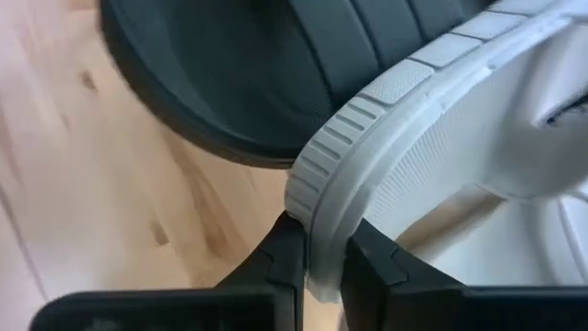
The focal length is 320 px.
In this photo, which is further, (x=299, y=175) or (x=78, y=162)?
(x=78, y=162)

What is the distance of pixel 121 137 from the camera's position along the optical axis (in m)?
0.269

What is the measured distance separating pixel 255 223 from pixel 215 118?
7.50 inches

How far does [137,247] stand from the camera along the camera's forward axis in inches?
9.90

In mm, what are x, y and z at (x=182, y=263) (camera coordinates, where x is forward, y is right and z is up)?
(262, -92, -81)

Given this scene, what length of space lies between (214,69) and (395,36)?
0.076 meters

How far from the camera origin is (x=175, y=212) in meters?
0.271

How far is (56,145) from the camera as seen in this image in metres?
0.247

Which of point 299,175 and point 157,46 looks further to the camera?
point 157,46

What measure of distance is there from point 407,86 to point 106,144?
25.4 centimetres

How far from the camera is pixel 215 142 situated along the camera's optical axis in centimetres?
12.4

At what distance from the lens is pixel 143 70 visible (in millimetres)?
115

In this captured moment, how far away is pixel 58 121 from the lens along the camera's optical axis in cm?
25.2

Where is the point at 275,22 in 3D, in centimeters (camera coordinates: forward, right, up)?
(12.6, -0.7, 5.7)

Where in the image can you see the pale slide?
(442, 138)

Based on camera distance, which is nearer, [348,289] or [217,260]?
[348,289]

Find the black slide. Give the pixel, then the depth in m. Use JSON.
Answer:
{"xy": [278, 59], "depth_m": 0.129}

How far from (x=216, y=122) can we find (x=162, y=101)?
0.83 inches

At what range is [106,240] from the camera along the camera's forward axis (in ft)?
0.800
